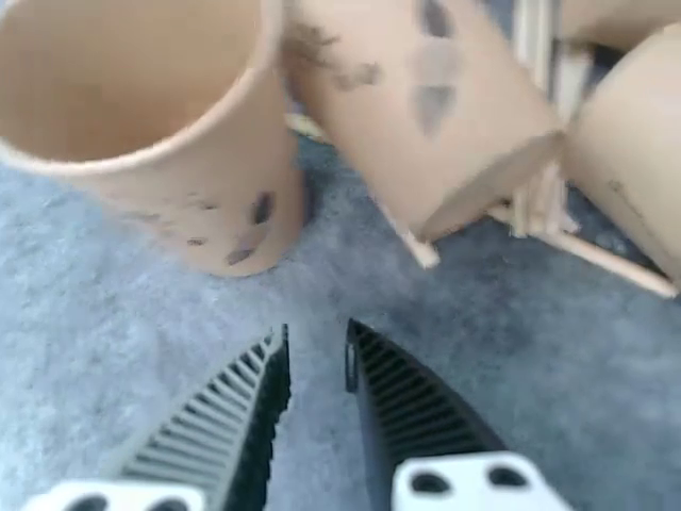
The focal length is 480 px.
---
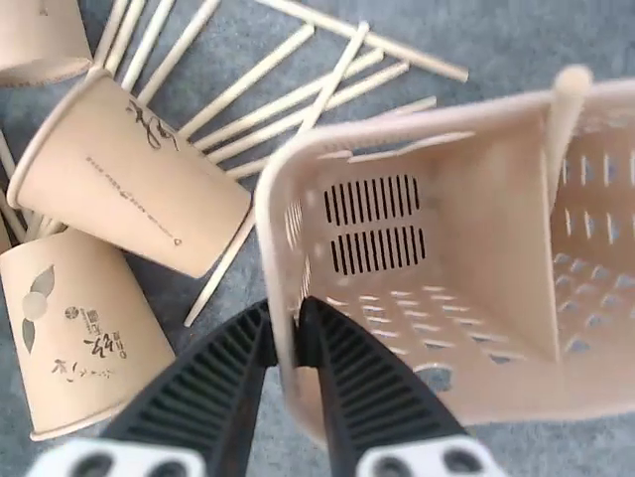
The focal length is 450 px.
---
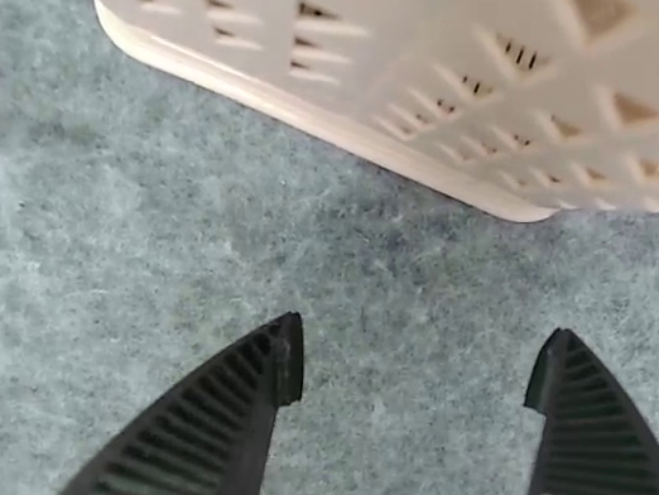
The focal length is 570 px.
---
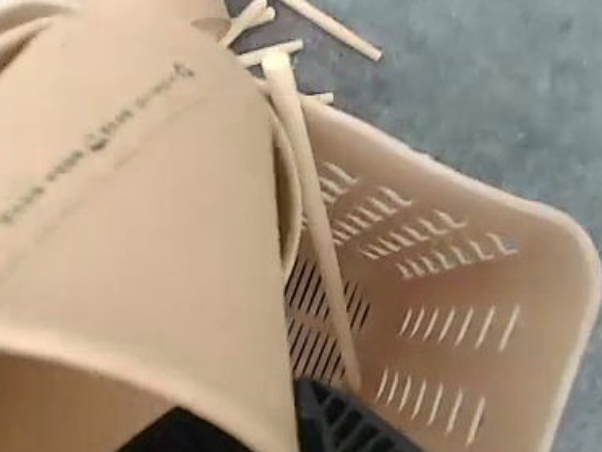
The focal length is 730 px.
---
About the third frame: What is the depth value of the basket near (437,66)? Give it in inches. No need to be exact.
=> 3
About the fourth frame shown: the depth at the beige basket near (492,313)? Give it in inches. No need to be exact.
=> 9
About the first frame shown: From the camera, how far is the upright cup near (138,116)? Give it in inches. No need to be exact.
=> 6
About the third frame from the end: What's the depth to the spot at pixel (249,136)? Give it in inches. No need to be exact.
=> 10
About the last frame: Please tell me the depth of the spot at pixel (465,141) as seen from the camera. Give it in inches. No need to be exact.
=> 13
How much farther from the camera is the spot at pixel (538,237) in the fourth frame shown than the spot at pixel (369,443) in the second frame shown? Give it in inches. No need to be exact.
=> 4
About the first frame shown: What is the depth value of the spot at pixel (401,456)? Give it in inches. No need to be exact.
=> 3
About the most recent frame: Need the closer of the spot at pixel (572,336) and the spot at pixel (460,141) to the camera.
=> spot at pixel (572,336)
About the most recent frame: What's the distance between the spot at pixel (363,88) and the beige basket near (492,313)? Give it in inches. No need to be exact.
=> 6
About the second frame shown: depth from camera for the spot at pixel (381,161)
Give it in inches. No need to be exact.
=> 9
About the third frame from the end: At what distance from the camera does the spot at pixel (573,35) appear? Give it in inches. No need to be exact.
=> 10
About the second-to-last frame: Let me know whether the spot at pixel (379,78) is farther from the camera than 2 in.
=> Yes.
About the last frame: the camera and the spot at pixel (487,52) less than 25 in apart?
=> Yes.
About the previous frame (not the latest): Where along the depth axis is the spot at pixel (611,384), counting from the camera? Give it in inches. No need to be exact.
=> 4
